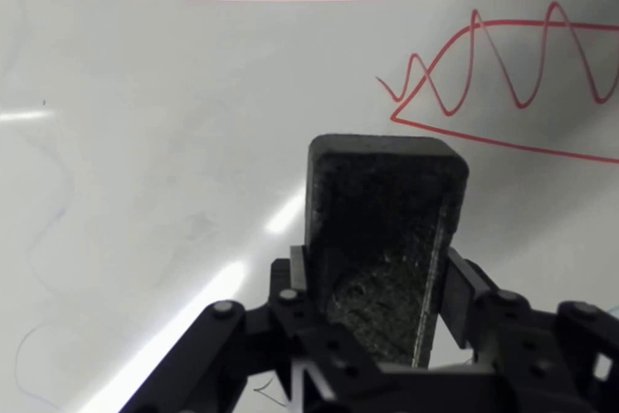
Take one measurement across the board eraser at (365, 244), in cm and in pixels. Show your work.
Real size ≈ 4.9 cm
Endpoints: (305, 236), (446, 255)
Apparent size = sqrt((446 - 305)^2 + (255 - 236)^2) = 142 px
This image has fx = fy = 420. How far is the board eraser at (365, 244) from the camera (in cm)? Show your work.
Depth = focal length * real size / apparent size = 420 * 4.9 / 142 = 14.5 cm
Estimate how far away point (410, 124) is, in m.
0.225
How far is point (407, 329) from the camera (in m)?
0.155
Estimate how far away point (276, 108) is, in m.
0.242
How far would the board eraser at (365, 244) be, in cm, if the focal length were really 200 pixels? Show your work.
Depth = focal length * real size / apparent size = 200 * 4.9 / 142 = 6.9 cm
